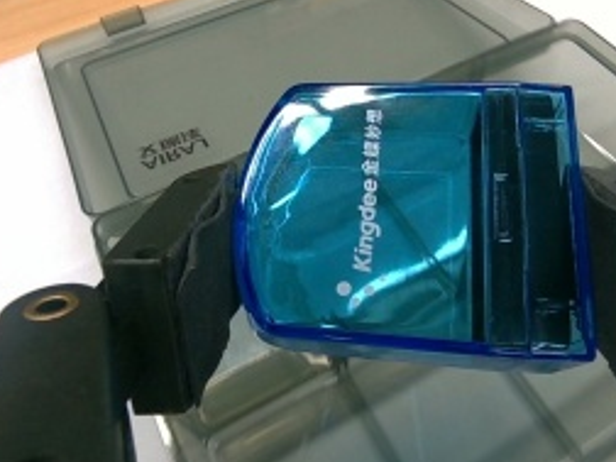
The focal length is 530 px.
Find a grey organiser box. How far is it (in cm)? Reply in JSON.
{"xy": [319, 438], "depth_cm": 16.4}
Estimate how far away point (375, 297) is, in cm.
9.0
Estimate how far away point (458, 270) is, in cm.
9.0
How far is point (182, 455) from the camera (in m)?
0.16
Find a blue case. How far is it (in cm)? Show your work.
Pixel: (411, 226)
Endpoints: (235, 227), (585, 227)
Size in the image = 585 - 235 = 350 px
Real size ≈ 6.2 cm
Distance = focal length × real size / size in the image = 530 × 6.2 / 350 = 9.4 cm
